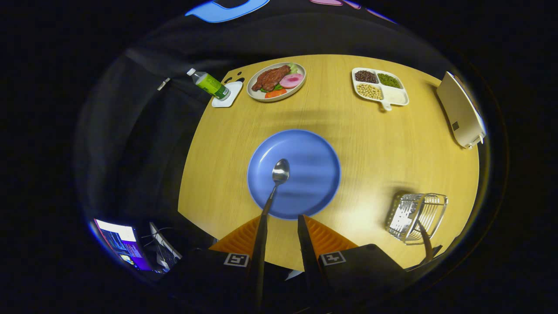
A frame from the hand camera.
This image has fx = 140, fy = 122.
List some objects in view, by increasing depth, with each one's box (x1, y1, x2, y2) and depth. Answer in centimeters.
white divided tray: [351, 68, 409, 111]; 25.0 cm
plate of food: [351, 68, 409, 111]; 25.4 cm
blue plate: [247, 130, 341, 220]; 28.9 cm
green bottle: [187, 68, 230, 100]; 35.1 cm
plate of food: [247, 62, 306, 102]; 37.9 cm
white coaster: [212, 82, 243, 107]; 47.0 cm

